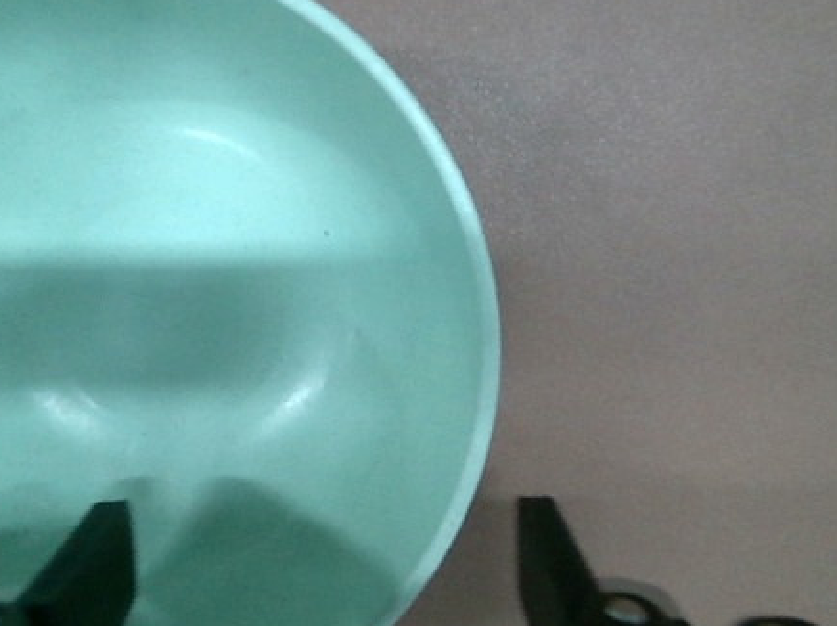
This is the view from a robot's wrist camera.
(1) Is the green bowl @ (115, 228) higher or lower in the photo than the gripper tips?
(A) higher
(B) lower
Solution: (A)
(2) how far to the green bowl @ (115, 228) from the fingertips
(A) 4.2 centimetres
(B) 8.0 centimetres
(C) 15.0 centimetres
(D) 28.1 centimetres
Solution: (B)
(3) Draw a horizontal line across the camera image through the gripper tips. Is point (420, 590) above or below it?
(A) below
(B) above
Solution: (A)
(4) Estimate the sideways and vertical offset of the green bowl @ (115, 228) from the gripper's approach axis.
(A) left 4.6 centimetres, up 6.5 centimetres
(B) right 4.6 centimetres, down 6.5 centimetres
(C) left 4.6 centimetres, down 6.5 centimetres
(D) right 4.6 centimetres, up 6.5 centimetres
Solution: (A)
